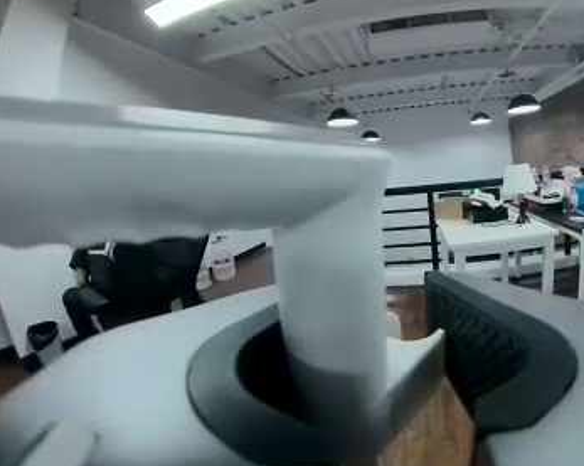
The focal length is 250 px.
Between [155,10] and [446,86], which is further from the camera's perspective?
[446,86]

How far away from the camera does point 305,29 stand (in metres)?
2.123

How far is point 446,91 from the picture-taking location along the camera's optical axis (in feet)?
13.271

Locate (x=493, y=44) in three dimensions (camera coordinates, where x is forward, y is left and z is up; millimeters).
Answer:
(2269, -2932, 2734)

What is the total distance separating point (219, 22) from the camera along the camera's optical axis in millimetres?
2394

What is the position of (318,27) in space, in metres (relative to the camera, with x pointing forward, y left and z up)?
(2.076, -0.149, 2.074)

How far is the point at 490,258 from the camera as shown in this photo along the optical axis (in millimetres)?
2257

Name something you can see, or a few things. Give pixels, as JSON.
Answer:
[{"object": "dustpan", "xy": [332, 286]}]

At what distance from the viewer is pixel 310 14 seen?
79.21 inches

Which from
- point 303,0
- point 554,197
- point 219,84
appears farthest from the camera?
point 219,84

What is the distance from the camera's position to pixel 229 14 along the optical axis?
222.6 centimetres

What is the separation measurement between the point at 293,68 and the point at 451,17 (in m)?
2.712

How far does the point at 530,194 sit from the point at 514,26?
2296 mm

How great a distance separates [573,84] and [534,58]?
109.1cm

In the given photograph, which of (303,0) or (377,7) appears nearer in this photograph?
(377,7)

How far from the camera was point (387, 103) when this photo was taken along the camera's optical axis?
4.729 metres

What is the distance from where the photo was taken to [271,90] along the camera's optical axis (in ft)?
14.334

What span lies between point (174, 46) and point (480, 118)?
18.853 ft
